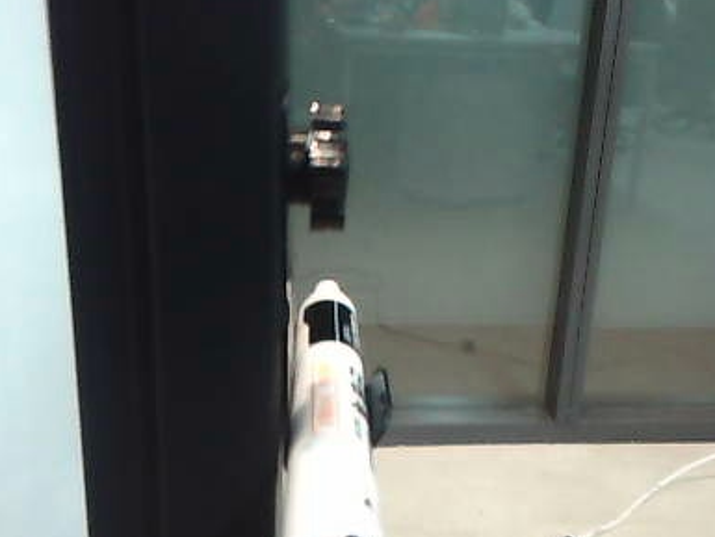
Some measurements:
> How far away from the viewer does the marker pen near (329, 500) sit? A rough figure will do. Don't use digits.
Thirteen centimetres.
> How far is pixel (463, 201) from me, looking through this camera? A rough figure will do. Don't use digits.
One hundred seventy-two centimetres.
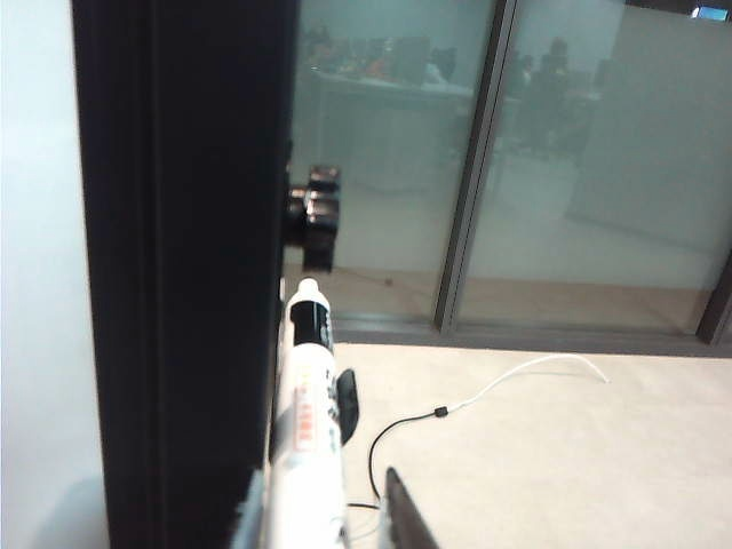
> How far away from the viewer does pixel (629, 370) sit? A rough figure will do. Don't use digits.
One hundred ninety-three centimetres.
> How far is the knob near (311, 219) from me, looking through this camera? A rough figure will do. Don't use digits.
Ten centimetres.
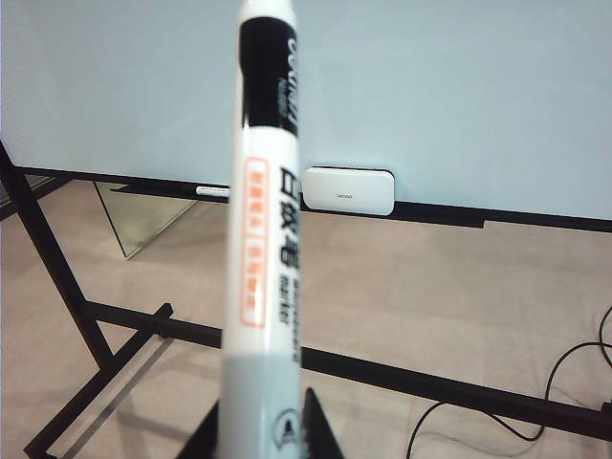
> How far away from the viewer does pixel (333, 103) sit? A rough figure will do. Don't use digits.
Fifty-six centimetres.
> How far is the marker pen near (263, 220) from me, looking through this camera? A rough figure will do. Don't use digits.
Nine centimetres.
